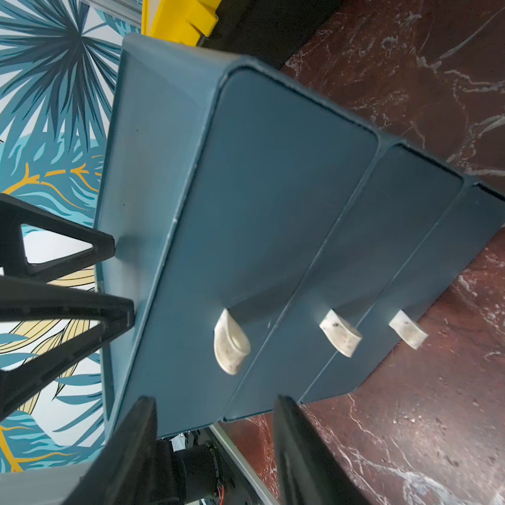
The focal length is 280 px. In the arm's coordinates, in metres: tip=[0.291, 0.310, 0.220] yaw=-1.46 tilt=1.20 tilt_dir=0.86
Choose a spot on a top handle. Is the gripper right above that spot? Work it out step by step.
Top handle: pixel (232, 344)
Where the gripper would land: (479, 375)
Offset right in the picture ≈ -0.016 m
Offset up in the picture ≈ 0.020 m
Picture right, in the arm's axes = (cos(yaw), sin(yaw)) = (cos(-1.46), sin(-1.46)) = (0.111, -0.994)
Picture up, in the arm's axes = (-sin(yaw), cos(yaw)) = (0.994, 0.111)
Move = offset right × picture right + offset up × picture up = -0.016 × (0.111, -0.994) + 0.020 × (0.994, 0.111) = (0.018, 0.018) m
Goal = tip + move = (0.291, 0.310) + (0.018, 0.018) = (0.309, 0.328) m
Length of the move = √(0.018² + 0.018²) = 0.025 m
Lined up (within 0.02 m)? 0.025 ≥ 0.02, so no
